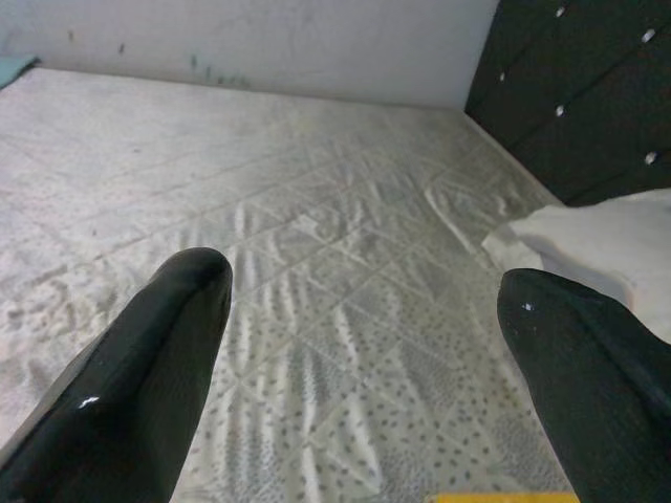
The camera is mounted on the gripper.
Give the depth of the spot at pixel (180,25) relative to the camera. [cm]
~111.3 centimeters
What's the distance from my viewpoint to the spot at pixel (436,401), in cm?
~49.2 centimeters
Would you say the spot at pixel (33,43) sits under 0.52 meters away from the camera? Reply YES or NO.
NO
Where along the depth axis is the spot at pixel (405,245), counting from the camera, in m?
~0.732 meters
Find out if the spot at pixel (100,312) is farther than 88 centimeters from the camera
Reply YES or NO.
NO
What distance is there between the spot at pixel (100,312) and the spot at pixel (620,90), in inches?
~37.8 inches
